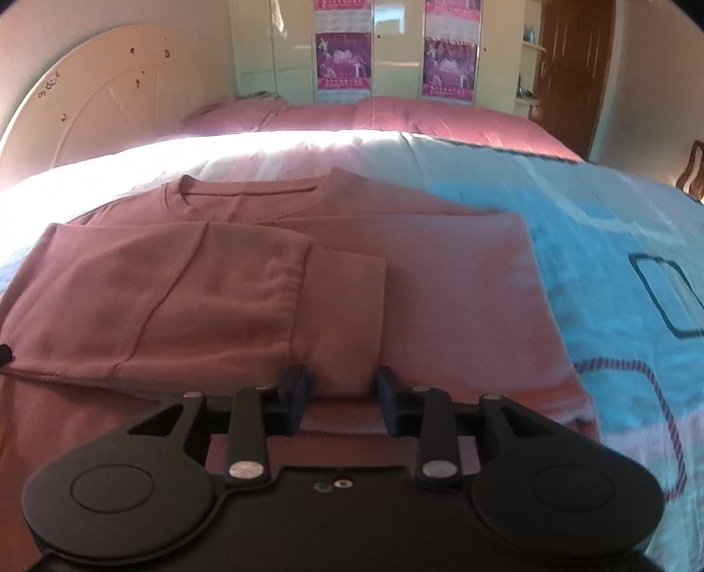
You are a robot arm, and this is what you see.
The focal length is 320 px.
(1) I want the depth gap: how far behind point (399, 235) is point (144, 98)? Give it in cm. Tell me briefly.
Solution: 82.0 cm behind.
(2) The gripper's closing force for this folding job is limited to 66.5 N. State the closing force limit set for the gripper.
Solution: 66.5 N
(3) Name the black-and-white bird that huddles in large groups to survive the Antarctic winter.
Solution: The emperor penguin
(4) What's the distance between the sweatshirt at (440, 273) and point (328, 71)? Give it in cm. Answer in a sentence.
Solution: They're about 230.3 cm apart.
(5) please estimate depth for point (617, 361)
Give it in cm. Tell me briefly.
Solution: Depth: 16.0 cm.
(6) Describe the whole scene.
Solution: A pinkish long-sleeved top lies partly folded on a bed with a mostly blue patterned cover, with black gripper jaws in front of it. Behind it are pink bedding, a pale curved headboard on the left and light-colored cabinets with pink and purple posters. Sunlight falls across part of the bed.
(7) Camera distance of the sweatshirt at (440, 273)? Give it in cm. Tell me briefly.
Solution: 20.6 cm or so.
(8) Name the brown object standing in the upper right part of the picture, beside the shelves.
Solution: It is a brown door.
